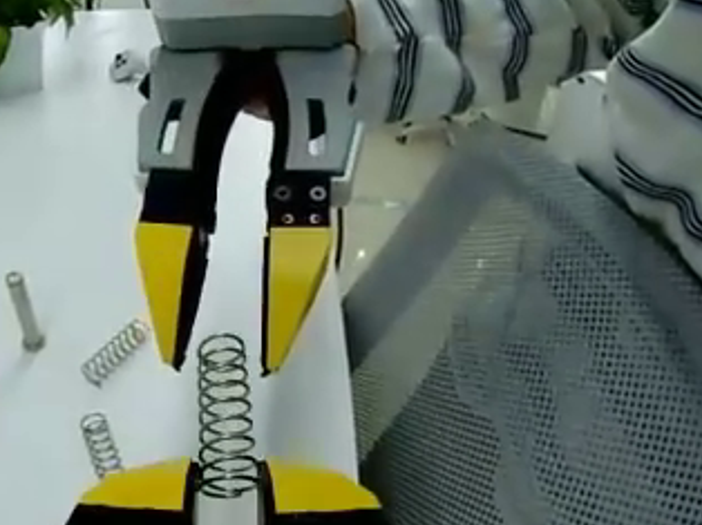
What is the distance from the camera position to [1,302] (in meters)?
0.277

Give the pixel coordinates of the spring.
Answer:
(226, 412)

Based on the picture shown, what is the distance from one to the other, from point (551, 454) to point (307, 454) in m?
0.131

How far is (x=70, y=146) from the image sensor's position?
1.631 ft

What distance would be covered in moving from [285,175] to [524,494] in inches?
7.42

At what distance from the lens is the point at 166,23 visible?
0.157 m

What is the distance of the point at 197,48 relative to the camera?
174mm

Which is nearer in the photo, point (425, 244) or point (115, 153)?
point (425, 244)

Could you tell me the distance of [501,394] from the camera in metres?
0.247

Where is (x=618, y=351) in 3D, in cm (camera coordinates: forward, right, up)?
(19.6, 12.9, -4.2)

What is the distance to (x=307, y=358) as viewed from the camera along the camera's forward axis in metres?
0.309

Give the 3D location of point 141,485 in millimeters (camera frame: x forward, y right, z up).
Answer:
(82, -40, -47)

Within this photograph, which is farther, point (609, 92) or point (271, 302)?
point (609, 92)

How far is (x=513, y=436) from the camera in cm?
22.8

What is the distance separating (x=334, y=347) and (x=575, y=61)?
0.894 feet

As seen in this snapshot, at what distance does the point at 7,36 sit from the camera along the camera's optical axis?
1.763 feet

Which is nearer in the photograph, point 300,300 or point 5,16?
point 300,300

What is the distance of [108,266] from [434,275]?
0.814 ft
